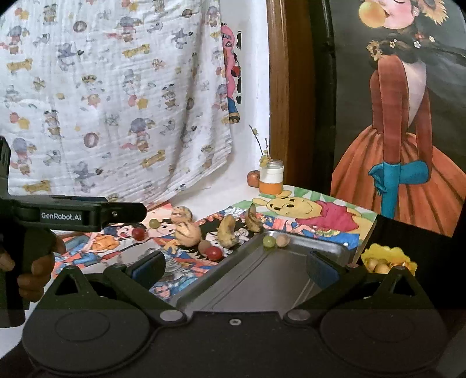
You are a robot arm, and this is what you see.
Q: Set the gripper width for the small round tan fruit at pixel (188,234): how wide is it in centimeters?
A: Roughly 5.5 cm
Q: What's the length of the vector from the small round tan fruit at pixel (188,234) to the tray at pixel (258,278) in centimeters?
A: Roughly 16.4 cm
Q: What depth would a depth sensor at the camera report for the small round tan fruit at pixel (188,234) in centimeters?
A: Roughly 42.5 cm
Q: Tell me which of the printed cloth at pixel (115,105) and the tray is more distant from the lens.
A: The printed cloth
